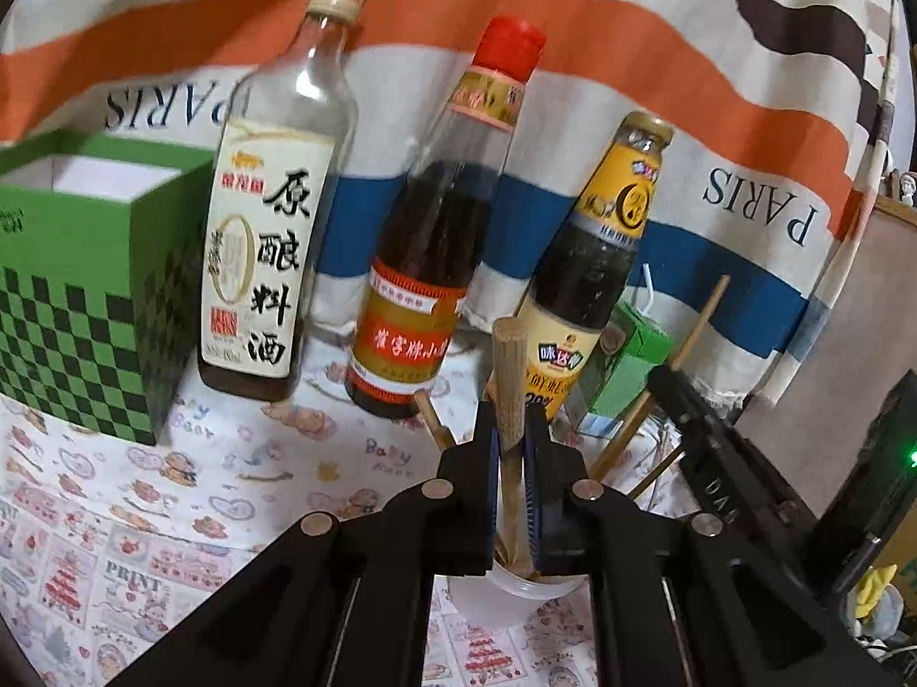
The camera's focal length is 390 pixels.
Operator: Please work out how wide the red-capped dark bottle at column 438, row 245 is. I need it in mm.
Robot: 54 mm.
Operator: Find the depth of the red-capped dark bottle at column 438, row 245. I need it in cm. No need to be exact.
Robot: 21 cm.
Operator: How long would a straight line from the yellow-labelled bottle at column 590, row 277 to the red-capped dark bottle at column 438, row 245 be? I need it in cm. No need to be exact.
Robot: 10 cm.
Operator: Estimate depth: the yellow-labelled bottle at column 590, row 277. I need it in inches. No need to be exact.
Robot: 10 in.
